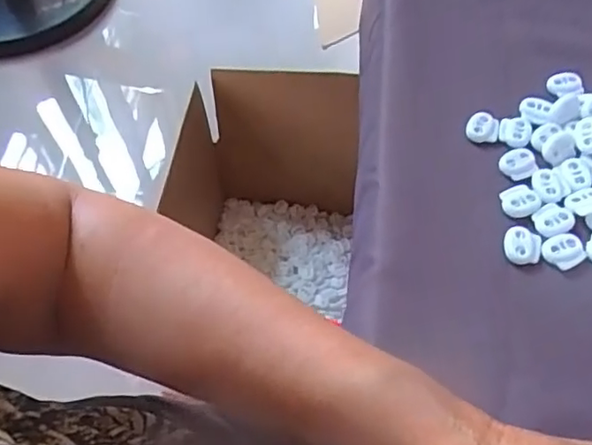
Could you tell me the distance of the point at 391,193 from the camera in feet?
1.17

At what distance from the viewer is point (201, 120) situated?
0.81 m

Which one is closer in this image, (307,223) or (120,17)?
(307,223)

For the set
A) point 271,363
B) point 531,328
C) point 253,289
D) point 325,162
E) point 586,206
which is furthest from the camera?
point 325,162

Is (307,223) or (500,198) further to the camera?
(307,223)

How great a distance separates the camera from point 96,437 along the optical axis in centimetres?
29.5

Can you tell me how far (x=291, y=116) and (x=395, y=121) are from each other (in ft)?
1.37

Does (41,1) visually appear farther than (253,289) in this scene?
Yes

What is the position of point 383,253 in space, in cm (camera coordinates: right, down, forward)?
(4.9, 1.7, 33.2)

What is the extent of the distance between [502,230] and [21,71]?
3.810ft

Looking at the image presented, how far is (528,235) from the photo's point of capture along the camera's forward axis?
1.083ft

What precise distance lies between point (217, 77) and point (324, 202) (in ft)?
0.92

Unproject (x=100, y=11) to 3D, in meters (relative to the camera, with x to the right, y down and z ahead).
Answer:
(-0.459, -0.496, 1.417)

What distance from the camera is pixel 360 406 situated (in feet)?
0.73

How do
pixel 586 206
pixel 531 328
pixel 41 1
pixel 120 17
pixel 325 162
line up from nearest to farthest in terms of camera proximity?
pixel 531 328, pixel 586 206, pixel 325 162, pixel 41 1, pixel 120 17

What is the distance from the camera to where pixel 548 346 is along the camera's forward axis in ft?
0.98

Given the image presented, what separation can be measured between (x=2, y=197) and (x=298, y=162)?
0.64 m

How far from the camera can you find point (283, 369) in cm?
23.9

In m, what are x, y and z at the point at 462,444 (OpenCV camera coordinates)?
(0.056, 0.075, 0.203)

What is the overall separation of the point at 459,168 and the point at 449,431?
0.19 m

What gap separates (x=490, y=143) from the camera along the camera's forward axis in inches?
14.64

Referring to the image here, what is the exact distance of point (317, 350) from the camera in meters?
0.24

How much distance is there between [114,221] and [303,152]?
584mm
